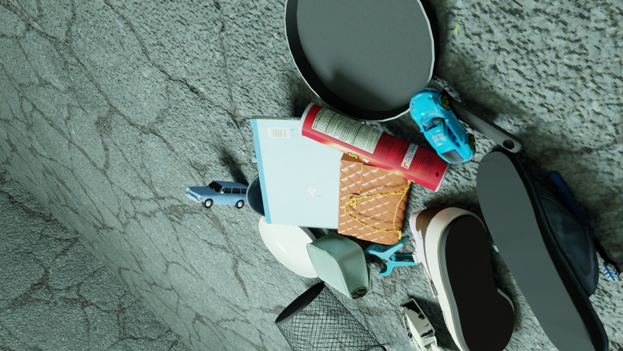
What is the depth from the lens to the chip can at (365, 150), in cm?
64.1
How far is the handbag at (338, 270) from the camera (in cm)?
88.0
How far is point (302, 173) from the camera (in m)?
0.773
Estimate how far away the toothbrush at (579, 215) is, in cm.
55.4
